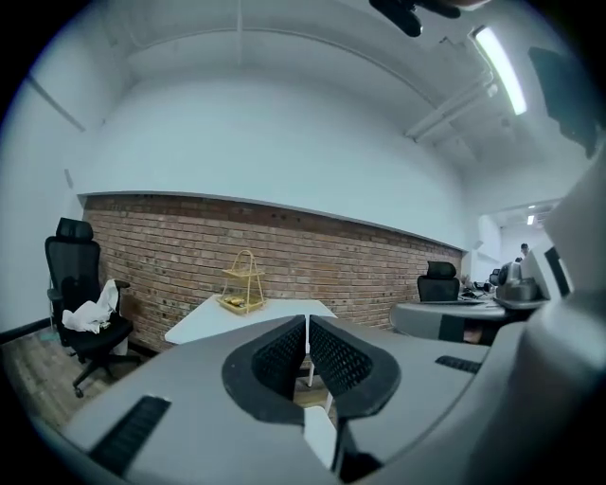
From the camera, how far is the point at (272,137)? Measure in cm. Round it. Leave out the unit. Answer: 93
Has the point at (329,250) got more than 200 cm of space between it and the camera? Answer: no
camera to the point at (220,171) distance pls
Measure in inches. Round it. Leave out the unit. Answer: 33
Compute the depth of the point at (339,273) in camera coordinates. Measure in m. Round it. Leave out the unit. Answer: 1.16
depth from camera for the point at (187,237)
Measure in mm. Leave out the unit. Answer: 880
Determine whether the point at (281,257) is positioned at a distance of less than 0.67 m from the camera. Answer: no
